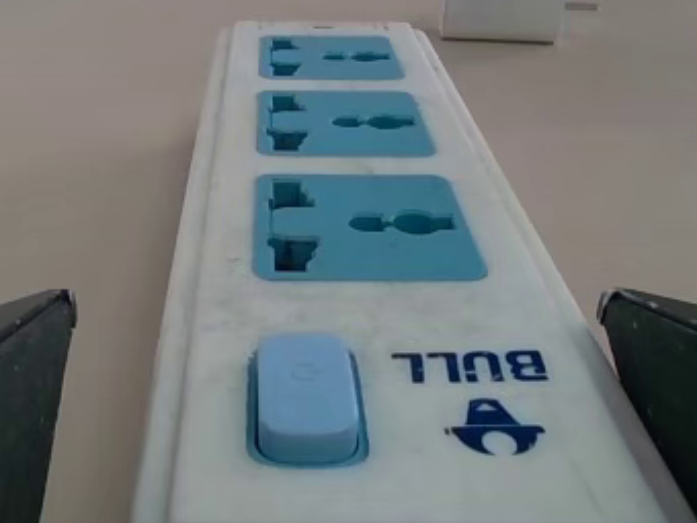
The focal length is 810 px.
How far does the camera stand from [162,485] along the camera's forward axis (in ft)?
0.27

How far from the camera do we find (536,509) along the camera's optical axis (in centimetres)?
8.0

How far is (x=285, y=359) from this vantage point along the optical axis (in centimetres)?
9.2

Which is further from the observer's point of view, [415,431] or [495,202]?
[495,202]

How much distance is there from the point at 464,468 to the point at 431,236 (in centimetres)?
4.9

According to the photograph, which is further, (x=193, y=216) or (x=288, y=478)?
(x=193, y=216)

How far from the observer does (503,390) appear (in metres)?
0.10

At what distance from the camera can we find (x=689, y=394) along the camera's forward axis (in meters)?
0.09

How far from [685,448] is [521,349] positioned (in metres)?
0.02

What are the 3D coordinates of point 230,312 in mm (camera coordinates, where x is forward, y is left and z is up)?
(106, 16, -7)

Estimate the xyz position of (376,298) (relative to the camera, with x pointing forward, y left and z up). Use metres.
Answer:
(0.111, -0.004, -0.005)

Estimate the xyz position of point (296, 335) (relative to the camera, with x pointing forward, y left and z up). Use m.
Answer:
(0.096, 0.006, -0.009)

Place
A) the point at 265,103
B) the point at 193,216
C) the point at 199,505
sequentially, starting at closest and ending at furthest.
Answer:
the point at 199,505, the point at 193,216, the point at 265,103

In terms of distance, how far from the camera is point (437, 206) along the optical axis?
135 mm

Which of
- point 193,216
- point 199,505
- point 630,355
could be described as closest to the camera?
point 199,505

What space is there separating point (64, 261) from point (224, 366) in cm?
9.2

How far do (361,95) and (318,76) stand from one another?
0.047ft

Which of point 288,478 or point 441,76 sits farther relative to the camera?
point 441,76

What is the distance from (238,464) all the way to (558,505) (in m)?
0.03

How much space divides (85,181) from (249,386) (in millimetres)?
129

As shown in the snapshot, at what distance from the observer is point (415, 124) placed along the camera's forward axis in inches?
6.56

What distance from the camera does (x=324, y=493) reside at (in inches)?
3.18

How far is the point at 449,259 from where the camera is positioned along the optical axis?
0.12 metres
